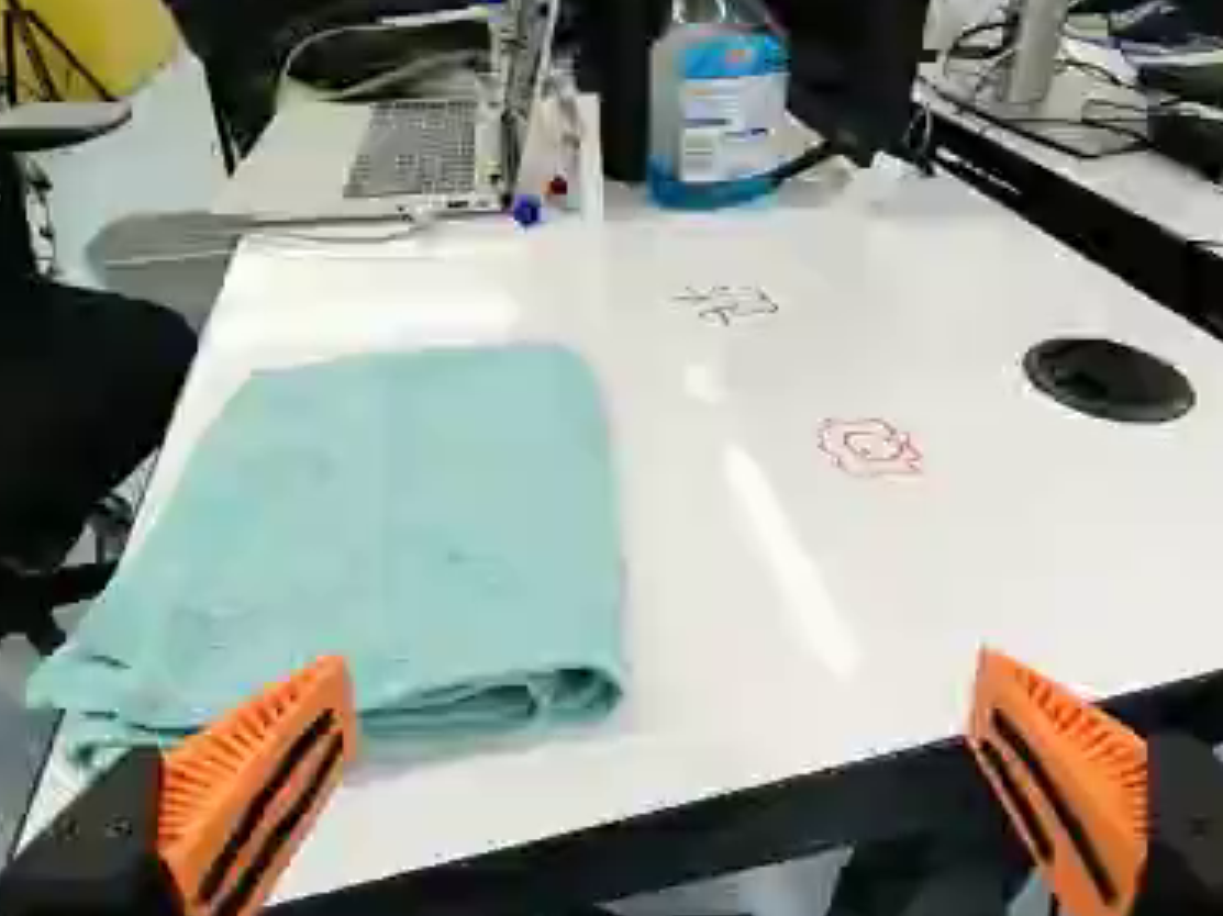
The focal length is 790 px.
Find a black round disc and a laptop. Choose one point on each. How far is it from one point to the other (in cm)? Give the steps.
Black round disc: pixel (1105, 380), depth ≈ 44.2 cm
Laptop: pixel (403, 156), depth ≈ 69.8 cm
Offset across the image ≈ 53.6 cm
Depth offset = 69.8 - 44.2 = 25.6 cm
Distance = √(offset across the image² + depth offset²) = √(53.6² + 25.6²) = 59.4 cm
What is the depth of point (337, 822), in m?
0.231
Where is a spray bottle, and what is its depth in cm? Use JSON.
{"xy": [716, 67], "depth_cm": 57.8}
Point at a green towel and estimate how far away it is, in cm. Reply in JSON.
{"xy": [403, 512], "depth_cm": 32.9}
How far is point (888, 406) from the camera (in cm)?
42.2
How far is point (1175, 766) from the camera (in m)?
0.125
